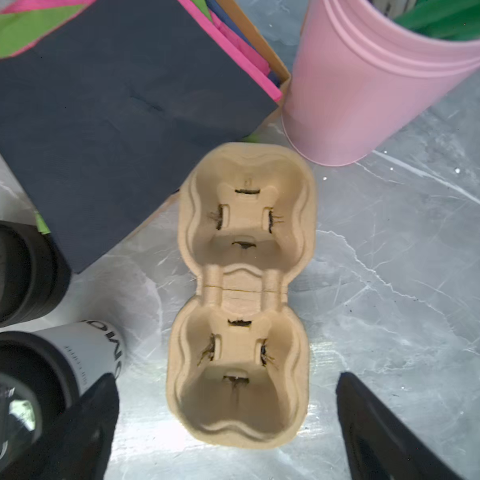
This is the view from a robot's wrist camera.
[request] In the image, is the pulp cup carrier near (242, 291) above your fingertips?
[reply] Yes.
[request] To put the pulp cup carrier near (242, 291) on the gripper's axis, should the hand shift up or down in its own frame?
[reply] Go down.
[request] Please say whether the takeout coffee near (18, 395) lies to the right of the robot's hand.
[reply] no
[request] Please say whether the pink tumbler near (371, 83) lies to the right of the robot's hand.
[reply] yes
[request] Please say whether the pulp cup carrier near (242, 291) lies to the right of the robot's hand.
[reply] yes
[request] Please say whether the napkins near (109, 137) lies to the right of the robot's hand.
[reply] no
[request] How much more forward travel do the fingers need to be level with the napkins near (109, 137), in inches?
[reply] 6.9in or so.
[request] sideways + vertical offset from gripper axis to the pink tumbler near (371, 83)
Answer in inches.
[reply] Move 3.4in to the right and 3.5in up.
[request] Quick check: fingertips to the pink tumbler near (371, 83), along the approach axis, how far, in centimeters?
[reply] Roughly 11.3cm ahead of the tips.
